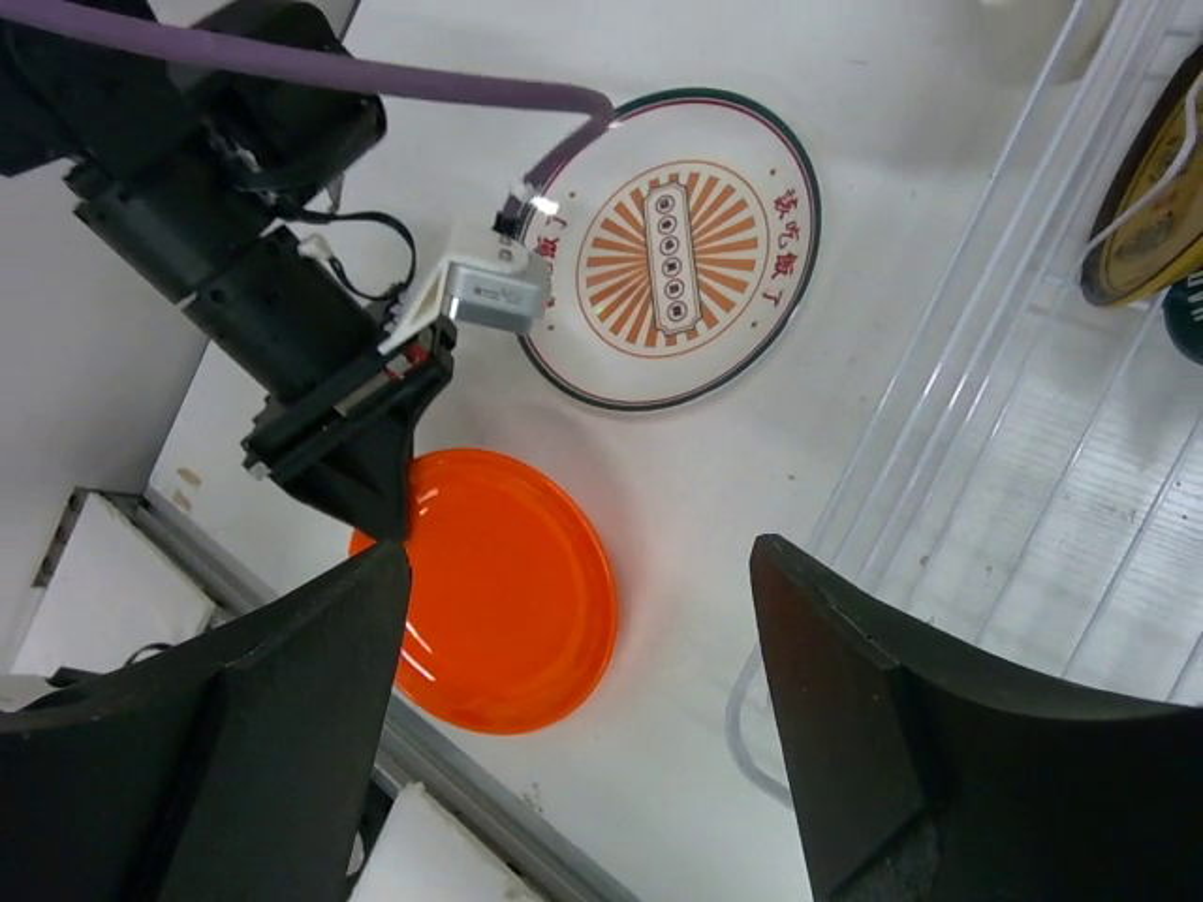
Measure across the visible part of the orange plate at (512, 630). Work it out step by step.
Physical size ≈ 14.1 cm
Edges: (500, 734), (520, 462)
Apparent size = √((520 - 500)² + (734 - 462)²) = 273 px
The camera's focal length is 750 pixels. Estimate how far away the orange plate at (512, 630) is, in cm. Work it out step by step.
Distance from the camera = focal length × physical size / apparent size = 750 × 14.1 / 273 = 38.7 cm
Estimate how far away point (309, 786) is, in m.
0.10
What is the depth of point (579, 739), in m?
0.38
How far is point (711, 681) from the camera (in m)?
0.36
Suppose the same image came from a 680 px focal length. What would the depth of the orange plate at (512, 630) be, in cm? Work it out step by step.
Distance from the camera = focal length × physical size / apparent size = 680 × 14.1 / 273 = 35.1 cm
